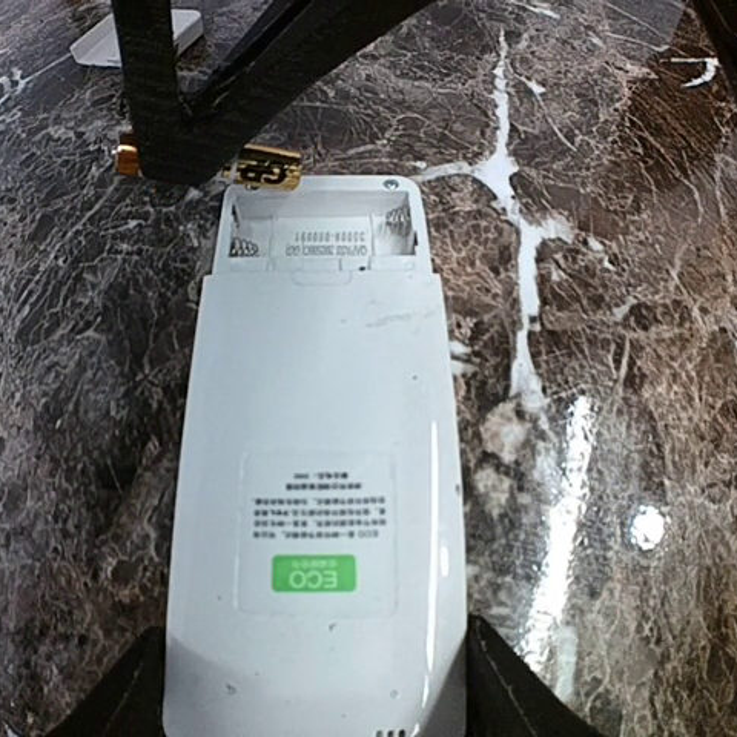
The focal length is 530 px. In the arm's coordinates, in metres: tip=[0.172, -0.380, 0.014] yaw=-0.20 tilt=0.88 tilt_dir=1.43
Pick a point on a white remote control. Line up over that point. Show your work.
White remote control: pixel (313, 507)
Spot straight below the gripper: (316, 649)
Error right in the image: about 0.002 m
Error up in the image: about 0.027 m
Image right, in the arm's axes = (cos(yaw), sin(yaw)) = (cos(-0.20), sin(-0.20)) = (0.980, -0.199)
Image up, in the arm's axes = (-sin(yaw), cos(yaw)) = (0.199, 0.980)
Move = error right * image right + error up * image up = 0.002 * (0.980, -0.199) + 0.027 * (0.199, 0.980) = (0.007, 0.026) m
Target = tip + move = (0.172, -0.380) + (0.007, 0.026) = (0.179, -0.354) m
Distance to move = sqrt(0.007^2 + 0.026^2) = 0.027 m
Already lined up (within 0.02 m)? 0.027 >= 0.02, so no
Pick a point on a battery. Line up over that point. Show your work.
Battery: pixel (263, 166)
Spot straight below the gripper: (316, 649)
Error right in the image: about -0.008 m
Error up in the image: about 0.103 m
Image right, in the arm's axes = (cos(yaw), sin(yaw)) = (cos(-0.20), sin(-0.20)) = (0.980, -0.199)
Image up, in the arm's axes = (-sin(yaw), cos(yaw)) = (0.199, 0.980)
Move = error right * image right + error up * image up = -0.008 * (0.980, -0.199) + 0.103 * (0.199, 0.980) = (0.013, 0.103) m
Target = tip + move = (0.172, -0.380) + (0.013, 0.103) = (0.185, -0.277) m
Distance to move = sqrt(0.013^2 + 0.103^2) = 0.104 m
Already lined up (within 0.02 m)? 0.104 >= 0.02, so no
